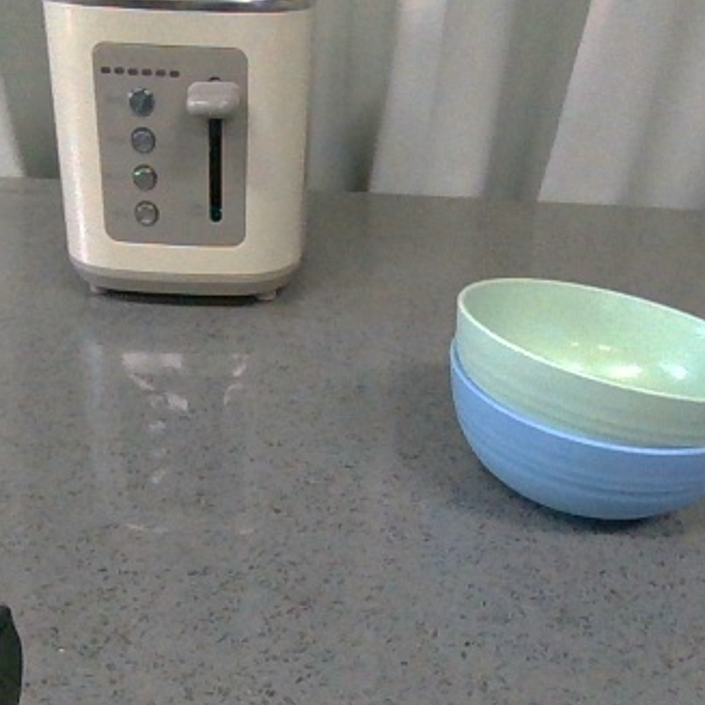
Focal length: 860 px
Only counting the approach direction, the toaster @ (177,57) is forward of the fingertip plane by 0.44 m.
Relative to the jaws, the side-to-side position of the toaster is 0.07 m left.
